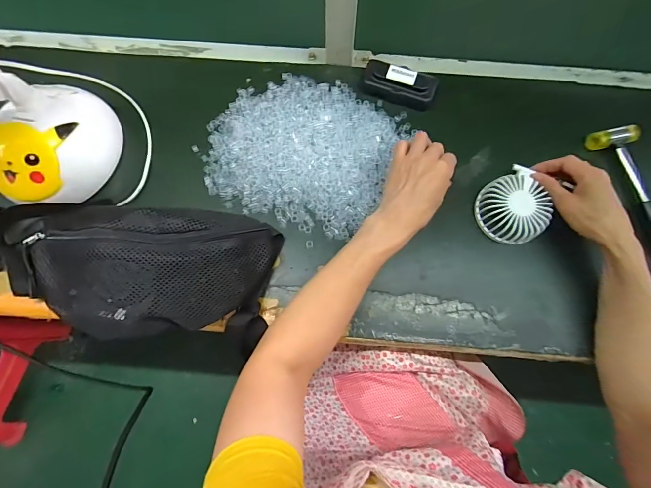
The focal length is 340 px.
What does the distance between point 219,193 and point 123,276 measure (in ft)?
0.513

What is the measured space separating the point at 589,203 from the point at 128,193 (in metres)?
0.580

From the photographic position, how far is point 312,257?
0.443 m

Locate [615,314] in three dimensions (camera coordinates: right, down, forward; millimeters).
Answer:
(354, 86, 418)

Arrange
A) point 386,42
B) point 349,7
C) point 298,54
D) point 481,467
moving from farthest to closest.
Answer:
point 386,42 → point 298,54 → point 349,7 → point 481,467

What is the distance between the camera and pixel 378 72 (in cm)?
48.7

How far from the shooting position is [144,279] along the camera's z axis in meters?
0.373

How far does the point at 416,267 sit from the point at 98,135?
44.8cm

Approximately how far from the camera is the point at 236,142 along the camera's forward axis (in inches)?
18.60

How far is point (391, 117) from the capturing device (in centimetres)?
49.2

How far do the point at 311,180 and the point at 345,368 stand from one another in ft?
0.846

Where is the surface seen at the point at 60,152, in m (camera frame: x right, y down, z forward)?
(-0.328, -0.113, 0.423)

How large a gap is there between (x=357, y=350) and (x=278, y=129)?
322 millimetres

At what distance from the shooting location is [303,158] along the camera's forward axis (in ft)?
1.493

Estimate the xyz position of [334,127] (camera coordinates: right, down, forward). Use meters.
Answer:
(0.012, -0.160, 0.469)

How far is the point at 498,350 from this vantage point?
1.350 ft

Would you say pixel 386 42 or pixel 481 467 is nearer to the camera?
pixel 481 467

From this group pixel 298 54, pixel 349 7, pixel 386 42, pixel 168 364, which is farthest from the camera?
pixel 168 364

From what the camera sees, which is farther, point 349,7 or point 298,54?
point 298,54

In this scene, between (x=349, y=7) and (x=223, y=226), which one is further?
(x=349, y=7)

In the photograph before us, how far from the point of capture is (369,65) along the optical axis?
50.7 cm

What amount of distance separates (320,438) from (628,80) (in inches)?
27.30

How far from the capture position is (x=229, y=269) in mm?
389
